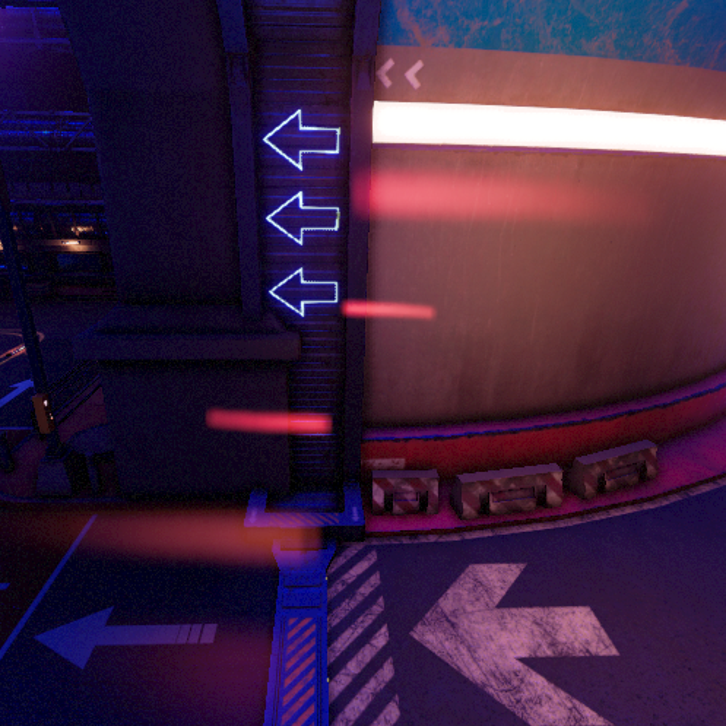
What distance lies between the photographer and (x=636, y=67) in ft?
30.6

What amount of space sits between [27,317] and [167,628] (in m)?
6.70

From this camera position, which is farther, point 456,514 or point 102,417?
point 102,417

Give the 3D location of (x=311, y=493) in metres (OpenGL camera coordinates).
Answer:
(-1.23, -3.06, -10.99)

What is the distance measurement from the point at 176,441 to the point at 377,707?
6.34m

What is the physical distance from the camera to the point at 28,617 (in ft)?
25.4

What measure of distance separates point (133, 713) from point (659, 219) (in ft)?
47.2

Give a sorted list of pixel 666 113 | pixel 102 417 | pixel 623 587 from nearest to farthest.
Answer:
pixel 623 587 < pixel 666 113 < pixel 102 417

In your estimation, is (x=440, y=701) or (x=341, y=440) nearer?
(x=440, y=701)

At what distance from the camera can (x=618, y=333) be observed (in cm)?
1254

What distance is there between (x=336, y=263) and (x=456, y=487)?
5.55m

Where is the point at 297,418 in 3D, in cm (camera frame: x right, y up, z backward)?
(-152, -126, -1056)

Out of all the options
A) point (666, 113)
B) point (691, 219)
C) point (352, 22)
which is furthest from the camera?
point (691, 219)

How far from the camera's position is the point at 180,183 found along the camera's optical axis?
8651mm

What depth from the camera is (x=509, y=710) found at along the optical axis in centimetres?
688

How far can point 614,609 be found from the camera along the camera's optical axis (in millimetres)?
8632

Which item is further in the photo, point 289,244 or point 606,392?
point 606,392

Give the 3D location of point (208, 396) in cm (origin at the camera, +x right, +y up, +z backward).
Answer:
(-332, -71, -979)

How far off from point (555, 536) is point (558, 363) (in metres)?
4.24

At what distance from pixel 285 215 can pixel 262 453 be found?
16.9ft

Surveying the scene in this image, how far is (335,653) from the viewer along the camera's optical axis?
7.51 m

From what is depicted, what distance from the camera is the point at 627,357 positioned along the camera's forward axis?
42.7ft

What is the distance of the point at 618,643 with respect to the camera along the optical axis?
26.3 ft
